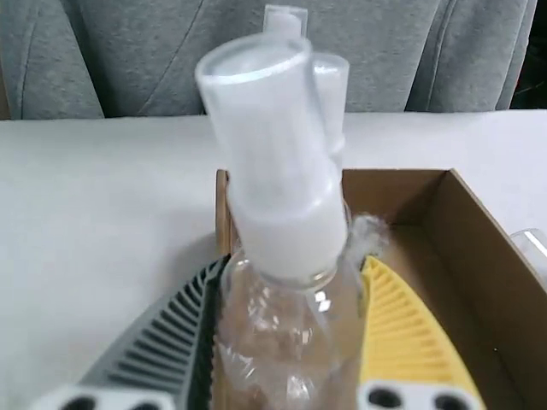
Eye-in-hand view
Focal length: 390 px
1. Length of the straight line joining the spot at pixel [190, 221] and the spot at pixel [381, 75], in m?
It's about 0.282 meters.
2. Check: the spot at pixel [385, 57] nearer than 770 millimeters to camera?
Yes
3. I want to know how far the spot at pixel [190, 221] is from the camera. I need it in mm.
Roughly 329 millimeters.
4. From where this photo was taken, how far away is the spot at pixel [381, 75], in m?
It's roughly 0.448 meters from the lens.
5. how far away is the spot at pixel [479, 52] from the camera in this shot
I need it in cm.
The camera is 43.9 centimeters from the spot at pixel [479, 52].
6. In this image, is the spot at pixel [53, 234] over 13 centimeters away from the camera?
Yes
